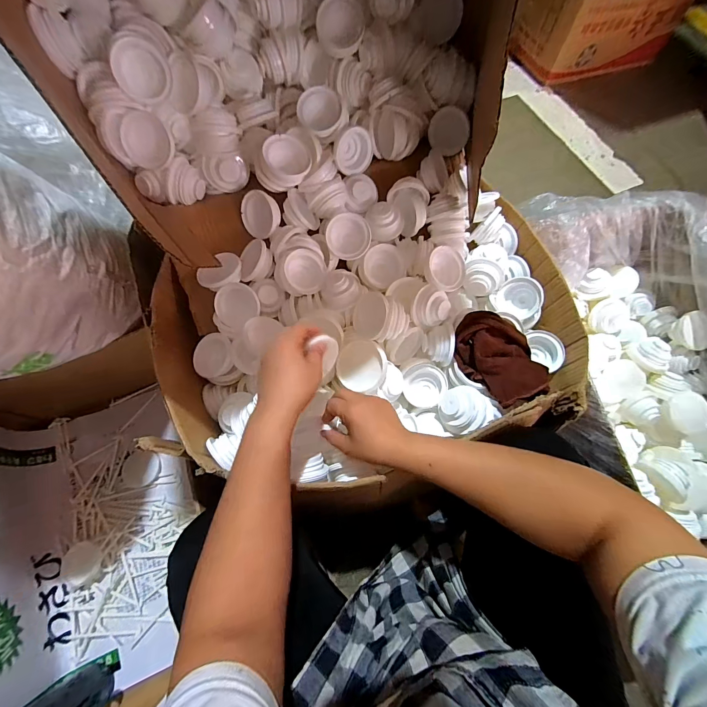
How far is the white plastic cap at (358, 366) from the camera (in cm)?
51.9
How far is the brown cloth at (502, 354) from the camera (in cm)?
52.4
